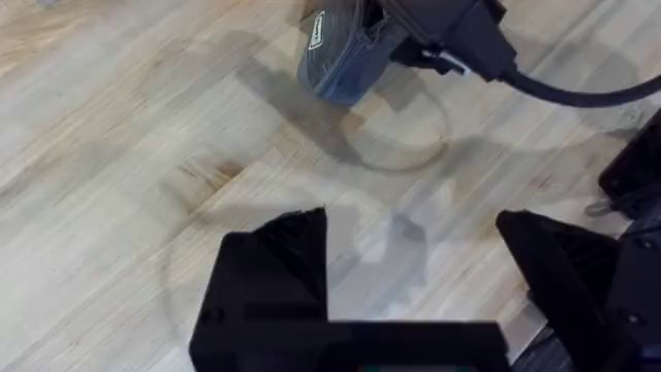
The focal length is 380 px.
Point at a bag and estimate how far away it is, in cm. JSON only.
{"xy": [356, 35], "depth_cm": 34.7}
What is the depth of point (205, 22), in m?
0.418
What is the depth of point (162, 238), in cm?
38.2
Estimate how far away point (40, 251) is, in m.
0.364
